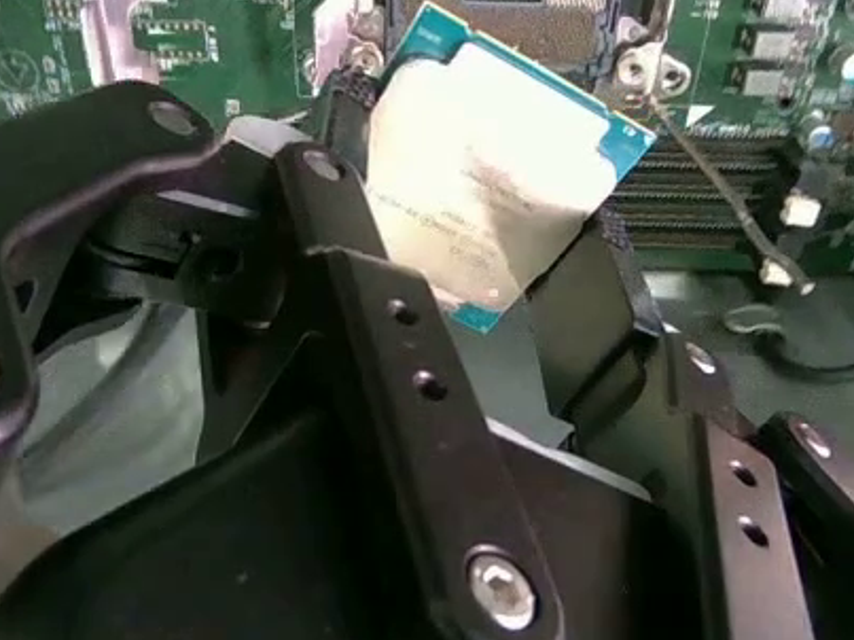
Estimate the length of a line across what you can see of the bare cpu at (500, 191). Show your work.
True size: about 4.4 cm
Edges: (372, 115), (574, 236)
Size in the image = sqrt((574 - 372)^2 + (236 - 115)^2) = 235 px
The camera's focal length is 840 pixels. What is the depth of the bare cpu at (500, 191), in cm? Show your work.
Distance = focal length * true size / size in the image = 840 * 4.4 / 235 = 15.7 cm
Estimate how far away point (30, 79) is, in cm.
23.2
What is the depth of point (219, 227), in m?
0.106
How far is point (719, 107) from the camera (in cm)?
22.8
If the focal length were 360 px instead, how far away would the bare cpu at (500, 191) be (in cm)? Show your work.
Distance = focal length * true size / size in the image = 360 * 4.4 / 235 = 6.7 cm
